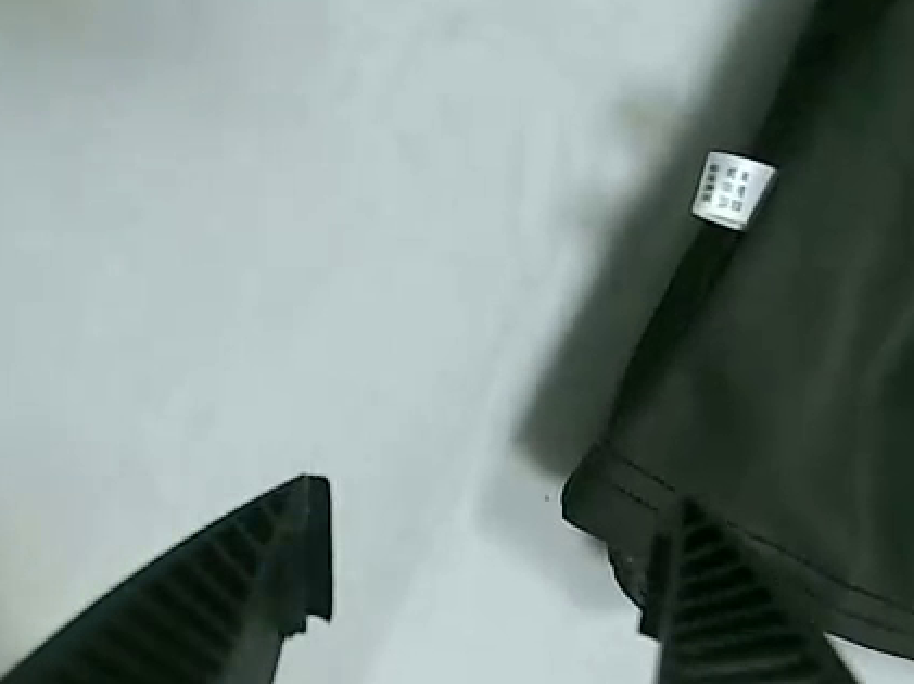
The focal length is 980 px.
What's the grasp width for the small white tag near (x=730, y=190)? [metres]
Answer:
0.014 m.
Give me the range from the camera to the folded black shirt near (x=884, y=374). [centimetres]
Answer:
23.8 cm.
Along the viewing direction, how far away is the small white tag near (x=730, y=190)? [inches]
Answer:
8.3 in.
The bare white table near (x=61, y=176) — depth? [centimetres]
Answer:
21.8 cm.
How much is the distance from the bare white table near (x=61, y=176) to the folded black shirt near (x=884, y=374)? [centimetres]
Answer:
19.9 cm.
